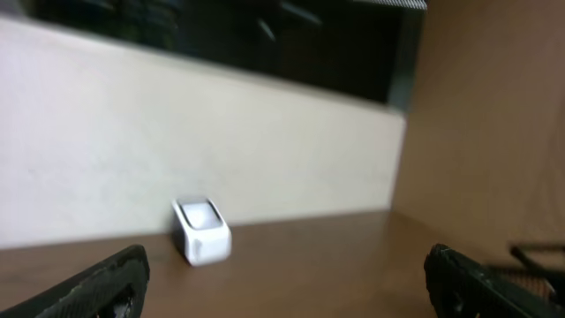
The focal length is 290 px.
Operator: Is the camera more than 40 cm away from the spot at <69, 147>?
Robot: yes
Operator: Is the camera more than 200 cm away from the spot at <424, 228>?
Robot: no
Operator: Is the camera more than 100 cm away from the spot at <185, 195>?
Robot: no
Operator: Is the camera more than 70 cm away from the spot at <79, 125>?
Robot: no
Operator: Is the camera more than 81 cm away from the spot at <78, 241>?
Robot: no
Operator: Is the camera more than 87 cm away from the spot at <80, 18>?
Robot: no
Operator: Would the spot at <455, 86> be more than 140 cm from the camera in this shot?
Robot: no
